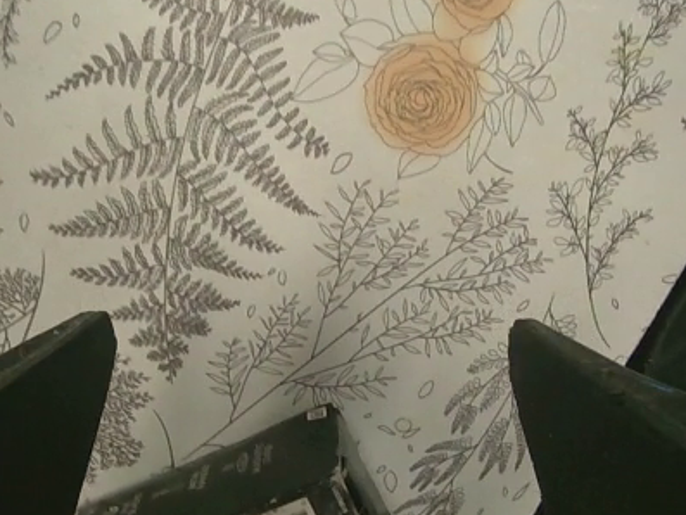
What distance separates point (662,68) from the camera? 23.6 cm.
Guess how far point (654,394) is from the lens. 9.6 cm.
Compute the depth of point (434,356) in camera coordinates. 25.3 cm.
